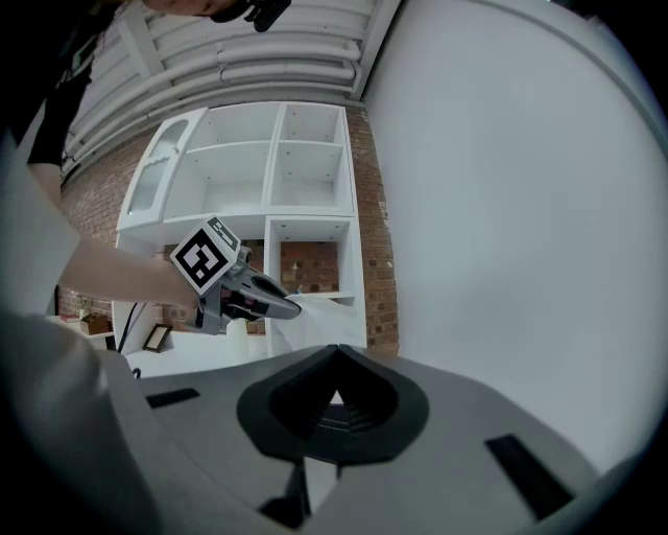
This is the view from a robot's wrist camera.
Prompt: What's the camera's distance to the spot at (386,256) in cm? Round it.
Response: 85cm

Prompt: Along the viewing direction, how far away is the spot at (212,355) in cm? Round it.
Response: 49cm

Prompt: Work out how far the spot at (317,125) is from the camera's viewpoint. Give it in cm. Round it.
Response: 67cm

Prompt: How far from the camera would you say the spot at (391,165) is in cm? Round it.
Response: 79cm

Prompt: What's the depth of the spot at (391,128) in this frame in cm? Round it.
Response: 72cm

